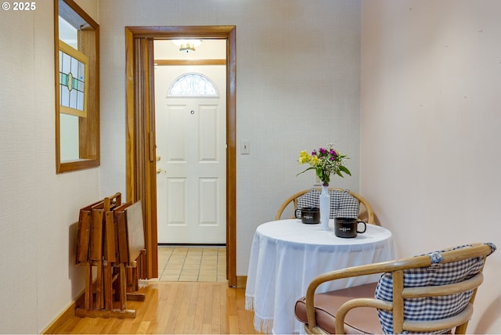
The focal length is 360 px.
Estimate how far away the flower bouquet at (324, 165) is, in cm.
191.8
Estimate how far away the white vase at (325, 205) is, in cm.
194.8
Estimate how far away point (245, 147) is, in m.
2.875
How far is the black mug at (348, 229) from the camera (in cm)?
174.5
